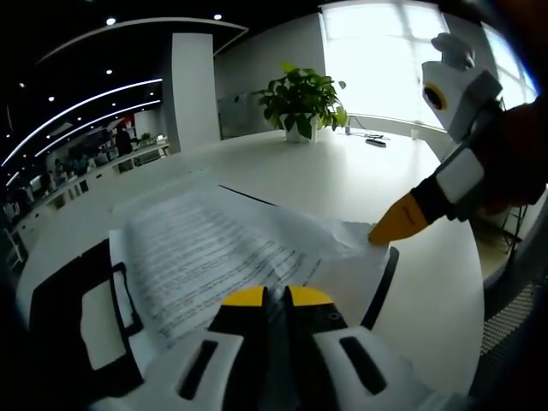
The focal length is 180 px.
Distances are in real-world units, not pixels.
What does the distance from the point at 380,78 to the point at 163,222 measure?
97.45 inches

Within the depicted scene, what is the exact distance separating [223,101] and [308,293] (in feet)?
12.483

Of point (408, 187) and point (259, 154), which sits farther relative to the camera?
point (259, 154)

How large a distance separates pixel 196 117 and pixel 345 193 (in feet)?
9.245

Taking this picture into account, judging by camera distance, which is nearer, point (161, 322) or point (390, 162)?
point (161, 322)

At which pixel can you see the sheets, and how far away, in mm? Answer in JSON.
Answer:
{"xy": [351, 277], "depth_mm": 117}

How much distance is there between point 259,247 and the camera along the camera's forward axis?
16.1 cm

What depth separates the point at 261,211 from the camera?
22.0cm

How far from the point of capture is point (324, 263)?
13.4 cm

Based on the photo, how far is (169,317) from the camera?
94mm

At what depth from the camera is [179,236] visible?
0.180 metres

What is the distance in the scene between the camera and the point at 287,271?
0.134m

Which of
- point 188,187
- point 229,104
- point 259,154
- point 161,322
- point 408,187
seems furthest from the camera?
point 229,104

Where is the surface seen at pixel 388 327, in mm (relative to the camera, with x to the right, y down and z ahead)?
(78, 85, 86)

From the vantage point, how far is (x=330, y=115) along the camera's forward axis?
692mm

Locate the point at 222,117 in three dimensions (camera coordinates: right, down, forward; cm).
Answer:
(-109.4, -177.7, 322.8)

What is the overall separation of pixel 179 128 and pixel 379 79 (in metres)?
2.794

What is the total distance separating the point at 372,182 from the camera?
0.307 metres
